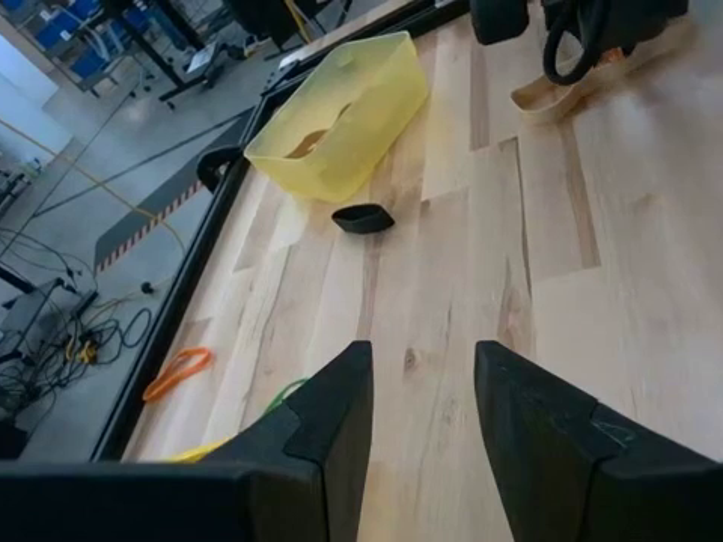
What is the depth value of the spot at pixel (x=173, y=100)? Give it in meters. 4.720
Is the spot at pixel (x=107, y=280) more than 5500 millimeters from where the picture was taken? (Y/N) N
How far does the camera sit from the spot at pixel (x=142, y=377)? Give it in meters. 0.469
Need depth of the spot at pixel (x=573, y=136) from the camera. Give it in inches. 14.6
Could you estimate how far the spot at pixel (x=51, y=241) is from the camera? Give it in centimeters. 402.3
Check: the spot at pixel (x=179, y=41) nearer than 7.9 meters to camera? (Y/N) Y
